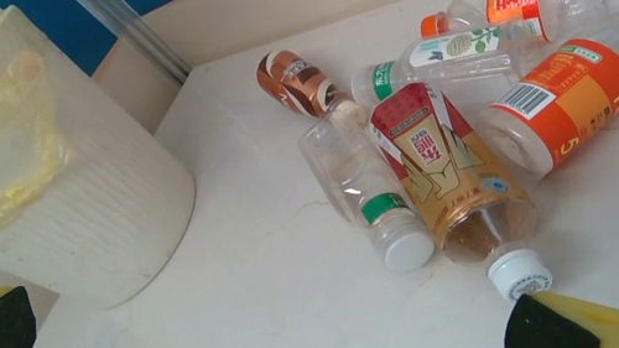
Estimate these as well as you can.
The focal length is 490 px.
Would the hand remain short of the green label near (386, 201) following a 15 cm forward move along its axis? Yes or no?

yes

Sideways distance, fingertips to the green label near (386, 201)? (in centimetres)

right by 9.0 cm

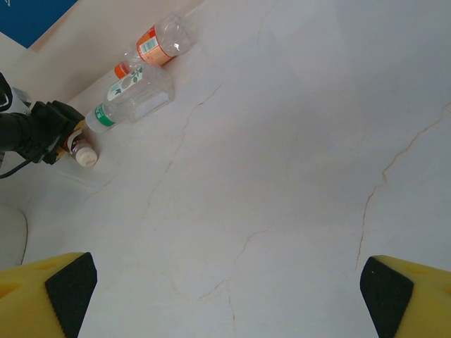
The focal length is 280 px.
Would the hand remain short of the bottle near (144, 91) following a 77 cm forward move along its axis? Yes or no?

no

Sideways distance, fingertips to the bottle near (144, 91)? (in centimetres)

left by 12.4 cm

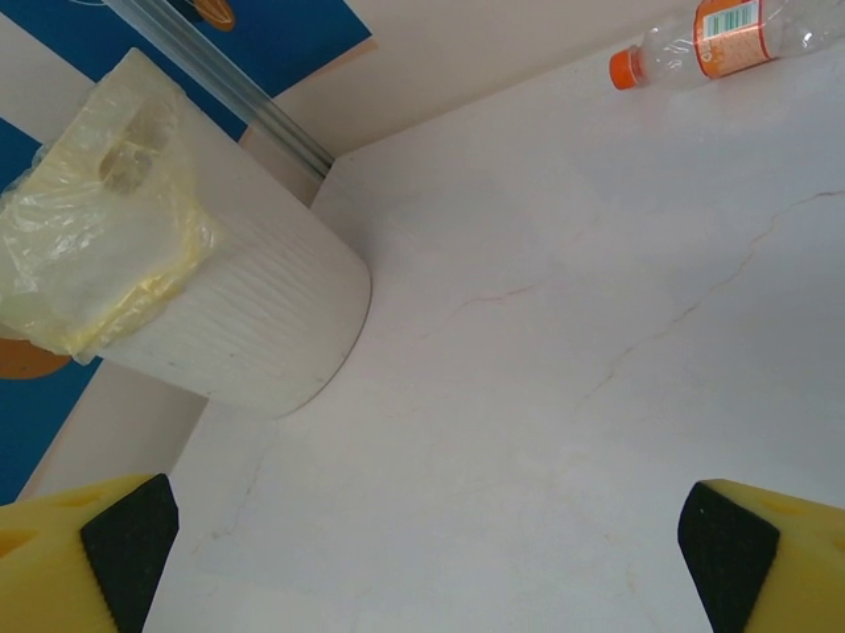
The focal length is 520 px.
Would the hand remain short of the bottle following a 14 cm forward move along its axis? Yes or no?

yes

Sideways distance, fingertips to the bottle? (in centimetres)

right by 20.0 cm

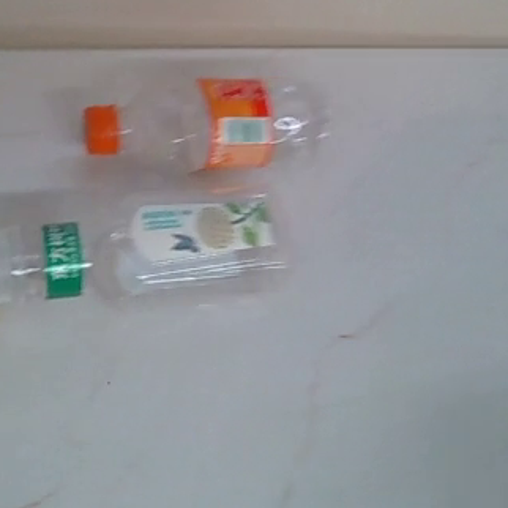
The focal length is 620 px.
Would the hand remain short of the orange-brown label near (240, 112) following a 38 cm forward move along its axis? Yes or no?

no

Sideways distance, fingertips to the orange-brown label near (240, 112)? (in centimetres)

right by 2.5 cm

